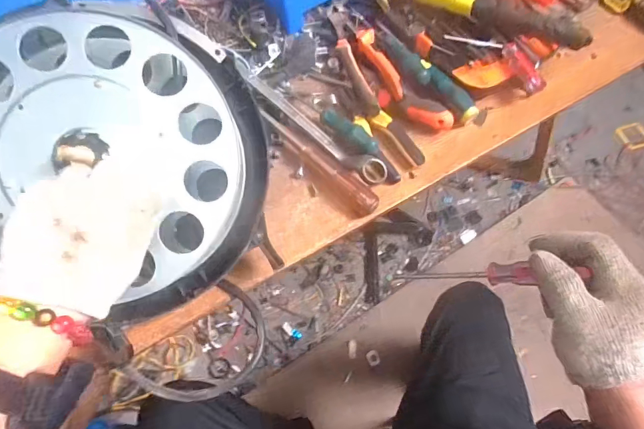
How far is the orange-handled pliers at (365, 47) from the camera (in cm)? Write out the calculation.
Opposite edges: (327, 15), (403, 87)
Actual span across the view ≈ 14.1 cm
Apparent span = √((403 − 327)² + (87 − 15)²) = 105 px
Focal length ≈ 410 px
Depth = focal length × actual span / apparent span = 410 × 14.1 / 105 = 55.1 cm
